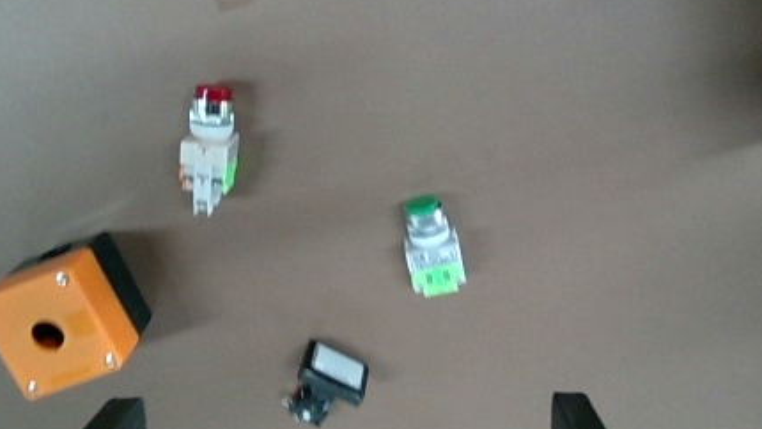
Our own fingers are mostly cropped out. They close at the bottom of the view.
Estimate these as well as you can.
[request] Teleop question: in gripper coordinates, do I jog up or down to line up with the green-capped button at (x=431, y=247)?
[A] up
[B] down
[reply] [B]
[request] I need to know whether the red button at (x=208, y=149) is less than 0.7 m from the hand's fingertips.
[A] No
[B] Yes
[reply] [B]
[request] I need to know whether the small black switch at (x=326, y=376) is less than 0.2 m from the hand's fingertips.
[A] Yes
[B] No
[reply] [B]
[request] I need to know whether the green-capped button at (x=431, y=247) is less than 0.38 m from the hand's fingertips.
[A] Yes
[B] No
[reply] [A]
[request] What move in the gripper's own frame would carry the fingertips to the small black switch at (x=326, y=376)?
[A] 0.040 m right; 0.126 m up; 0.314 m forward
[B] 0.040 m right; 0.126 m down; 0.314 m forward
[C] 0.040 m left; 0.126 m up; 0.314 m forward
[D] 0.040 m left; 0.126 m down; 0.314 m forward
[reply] [D]
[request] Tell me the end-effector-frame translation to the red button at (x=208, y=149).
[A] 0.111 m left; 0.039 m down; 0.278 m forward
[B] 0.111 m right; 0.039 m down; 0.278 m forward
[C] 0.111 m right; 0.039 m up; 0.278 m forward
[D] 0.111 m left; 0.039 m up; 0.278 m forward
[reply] [D]
